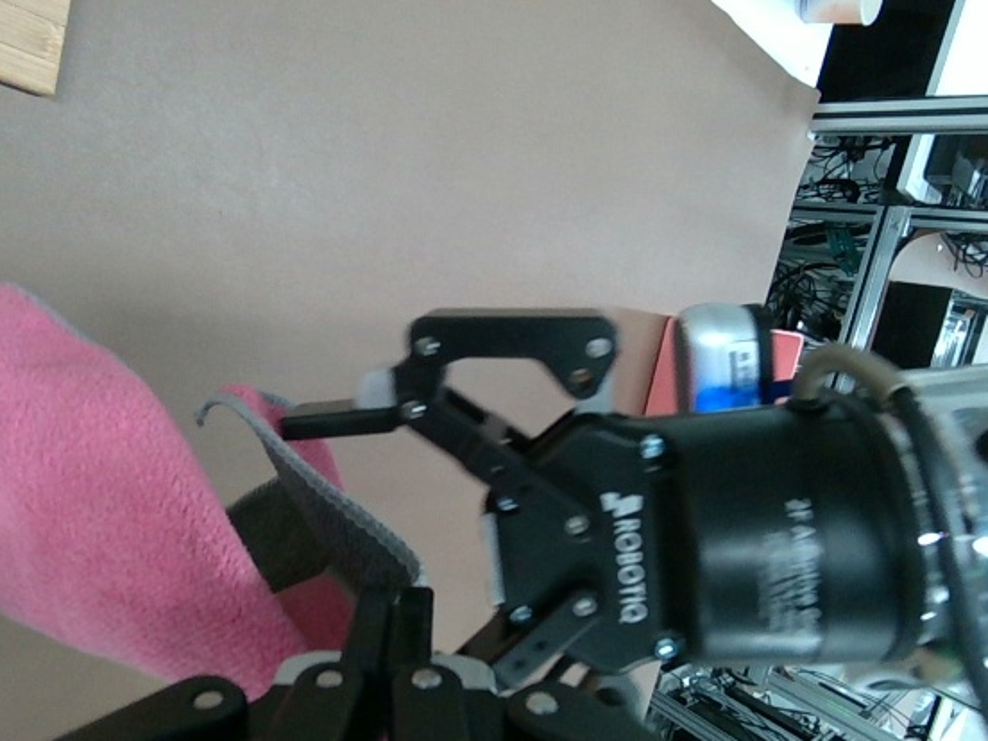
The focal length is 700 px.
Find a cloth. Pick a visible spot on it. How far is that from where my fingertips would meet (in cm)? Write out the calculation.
Where the fingertips would meet: pixel (395, 653), depth ≈ 16.4 cm
Cloth: pixel (22, 473), depth ≈ 25.0 cm
Forward = object depth - fingertip depth = 25.0 - 16.4 = 8.6 cm
Right of the fingertips ≈ -14.1 cm
Down from the fingertips ≈ -3.2 cm
Distance = √(forward² + right² + down²) = √(8.6² + (-14.1)² + (-3.2)²) = 16.8 cm
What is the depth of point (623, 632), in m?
0.22
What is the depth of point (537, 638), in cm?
21.8
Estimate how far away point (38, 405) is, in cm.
27.3
